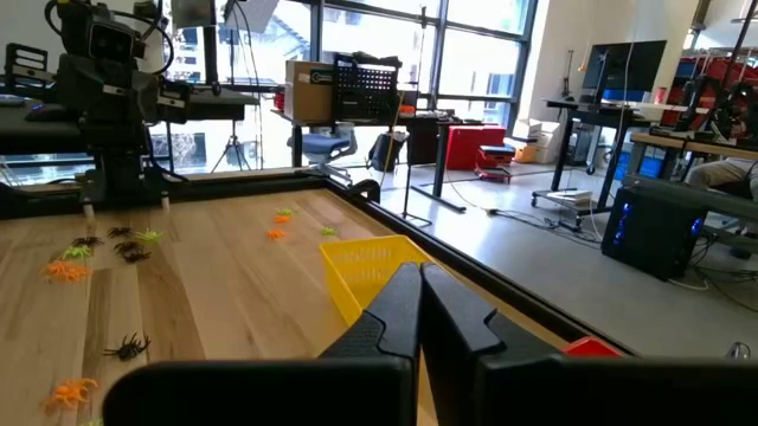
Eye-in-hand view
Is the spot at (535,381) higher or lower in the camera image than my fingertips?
Lower.
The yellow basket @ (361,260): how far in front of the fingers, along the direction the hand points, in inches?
Approximately 12.3 in.
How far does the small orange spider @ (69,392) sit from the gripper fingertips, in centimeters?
Approximately 32.9 cm.
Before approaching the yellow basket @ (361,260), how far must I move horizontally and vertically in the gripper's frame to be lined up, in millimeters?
Left: 41 mm / down: 158 mm.
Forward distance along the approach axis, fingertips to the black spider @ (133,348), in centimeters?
Approximately 17.5 cm.
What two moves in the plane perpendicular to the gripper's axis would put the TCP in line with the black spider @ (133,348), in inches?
Left: 9.3 in / down: 6.8 in.
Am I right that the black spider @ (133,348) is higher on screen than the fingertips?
No.
